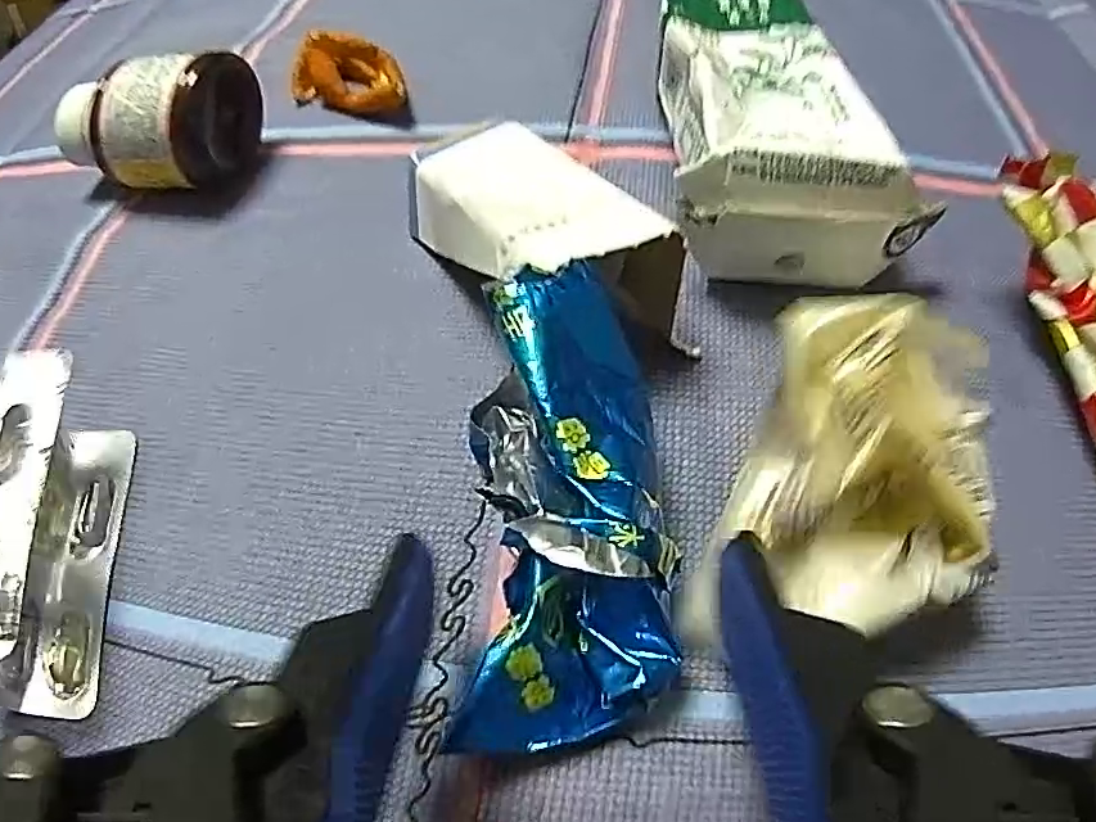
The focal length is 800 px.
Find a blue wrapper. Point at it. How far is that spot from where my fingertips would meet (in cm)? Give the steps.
Where the fingertips would meet: at (583, 588), depth ≈ 12.9 cm
Blue wrapper: at (581, 649), depth ≈ 12.6 cm
Forward = object depth − fingertip depth = 12.6 − 12.9 = -0.3 cm
Right of the fingertips ≈ 0.0 cm
Down from the fingertips ≈ 1.0 cm
Distance = √(forward² + right² + down²) = √((-0.3)² + 0.0² + 1.0²) = 1.0 cm
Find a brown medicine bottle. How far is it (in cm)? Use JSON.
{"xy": [167, 122], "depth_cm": 20.4}
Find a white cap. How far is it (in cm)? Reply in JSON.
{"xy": [75, 111], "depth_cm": 21.7}
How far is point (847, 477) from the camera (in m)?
0.13
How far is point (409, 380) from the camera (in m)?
0.18
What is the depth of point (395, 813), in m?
0.12
